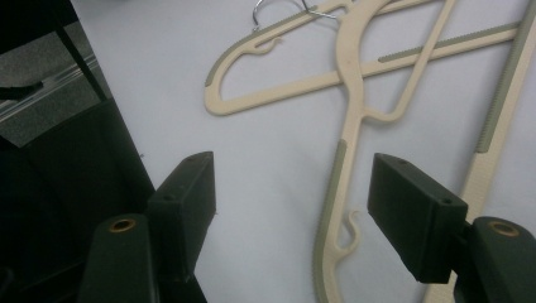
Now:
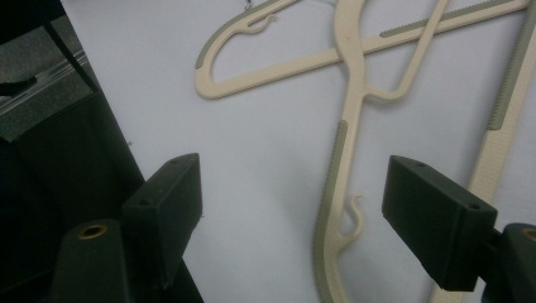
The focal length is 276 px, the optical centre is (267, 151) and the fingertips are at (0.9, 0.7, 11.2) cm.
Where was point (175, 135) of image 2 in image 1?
[184, 149]
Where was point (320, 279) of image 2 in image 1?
[319, 288]
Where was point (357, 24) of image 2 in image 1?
[357, 49]
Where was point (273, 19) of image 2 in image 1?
[279, 41]
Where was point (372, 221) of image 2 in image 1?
[367, 235]
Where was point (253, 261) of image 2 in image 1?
[257, 270]
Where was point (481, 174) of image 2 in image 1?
[469, 194]
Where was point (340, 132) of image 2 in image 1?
[340, 152]
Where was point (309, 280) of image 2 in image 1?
[308, 289]
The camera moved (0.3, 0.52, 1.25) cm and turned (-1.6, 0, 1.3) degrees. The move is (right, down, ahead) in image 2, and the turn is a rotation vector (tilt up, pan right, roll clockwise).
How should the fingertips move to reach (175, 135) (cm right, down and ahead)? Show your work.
Same point in image 1: (184, 149)
Lens distortion: small
Corrected for the turn = (184, 149) rotated by (1.6, 0, -1.3) degrees = (184, 143)
Shift in x = 184 − 175 = 9 px, too small to triangulate
Depth by eye ≈ 19.0 cm
Right of the camera = (x − centre x) × depth ÷ focal length = (175 − 267) × 19.0 ÷ 276 = -6.3 cm
Down from the camera = (y − centre y) × depth ÷ focal length = (135 − 151) × 19.0 ÷ 276 = -1.1 cm
Offset = (right, down, depth) − fingertips = (-6.3, -1.1, 19.0) − (0.9, 0.7, 11.2) = (-7.2, -1.8, 7.8) cm
Would closing now pinch that exact spot? no
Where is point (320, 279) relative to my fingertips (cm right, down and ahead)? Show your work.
Same point in image 1: (319, 288)
Lens distortion: small
Corrected for the turn = (319, 288) rotated by (1.6, 0, -1.3) degrees = (321, 277)
Shift in y = 277 − 279 = -2 px, too small to triangulate
Depth by eye ≈ 14.1 cm
Right of the camera = (x − centre x) × depth ÷ focal length = (320 − 267) × 14.1 ÷ 276 = 2.7 cm
Down from the camera = (y − centre y) × depth ÷ focal length = (279 − 151) × 14.1 ÷ 276 = 6.5 cm
Offset = (right, down, depth) − fingertips = (2.7, 6.5, 14.1) − (0.9, 0.7, 11.2) = (1.8, 5.8, 2.9) cm
Would closing now pinch that exact spot? no
